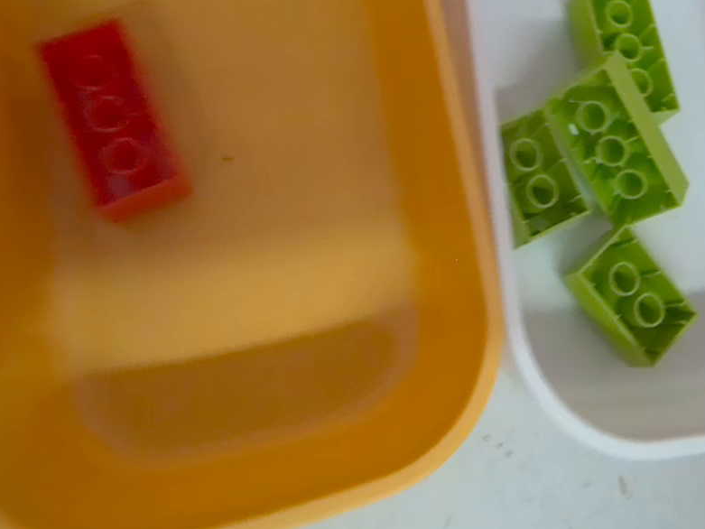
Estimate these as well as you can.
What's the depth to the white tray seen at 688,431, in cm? It's roughly 21.1 cm from the lens.
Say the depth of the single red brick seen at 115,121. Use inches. It's roughly 8.6 in from the lens.
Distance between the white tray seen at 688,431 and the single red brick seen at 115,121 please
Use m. It comes to 0.228 m.
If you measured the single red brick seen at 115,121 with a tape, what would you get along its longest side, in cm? Somewhere around 6.6 cm.
